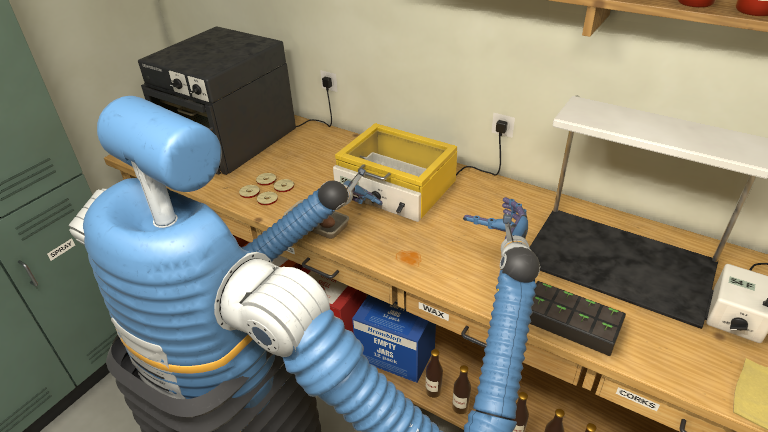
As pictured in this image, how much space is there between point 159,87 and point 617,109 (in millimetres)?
1562

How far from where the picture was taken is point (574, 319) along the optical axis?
4.726 ft

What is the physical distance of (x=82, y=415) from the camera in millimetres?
2340

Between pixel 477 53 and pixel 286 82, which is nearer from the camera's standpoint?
pixel 477 53

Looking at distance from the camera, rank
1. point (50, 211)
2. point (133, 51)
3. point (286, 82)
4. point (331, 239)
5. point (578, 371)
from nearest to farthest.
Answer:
point (578, 371)
point (331, 239)
point (50, 211)
point (286, 82)
point (133, 51)

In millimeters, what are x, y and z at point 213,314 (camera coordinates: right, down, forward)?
(-303, 175, 996)

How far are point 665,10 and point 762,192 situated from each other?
663mm

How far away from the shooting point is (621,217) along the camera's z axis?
1843mm

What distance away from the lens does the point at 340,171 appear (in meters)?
1.920

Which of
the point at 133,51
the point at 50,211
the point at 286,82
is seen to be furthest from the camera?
the point at 133,51

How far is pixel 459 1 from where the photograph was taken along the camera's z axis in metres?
1.784

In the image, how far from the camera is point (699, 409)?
1.298m

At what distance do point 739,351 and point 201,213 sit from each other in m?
1.332

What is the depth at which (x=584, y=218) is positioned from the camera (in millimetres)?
1825

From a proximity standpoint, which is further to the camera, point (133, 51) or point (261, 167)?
point (133, 51)

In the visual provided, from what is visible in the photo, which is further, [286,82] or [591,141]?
[286,82]

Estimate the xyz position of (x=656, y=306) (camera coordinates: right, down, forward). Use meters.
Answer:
(0.738, 0.245, 1.519)

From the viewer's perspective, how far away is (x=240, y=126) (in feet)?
6.845

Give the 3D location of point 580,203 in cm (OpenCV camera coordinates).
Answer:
(66.9, -4.3, 190.9)

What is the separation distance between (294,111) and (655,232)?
152.6cm

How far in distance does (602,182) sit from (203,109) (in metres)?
1.376

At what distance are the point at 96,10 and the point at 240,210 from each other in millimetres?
1164

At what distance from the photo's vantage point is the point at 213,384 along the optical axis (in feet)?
3.582
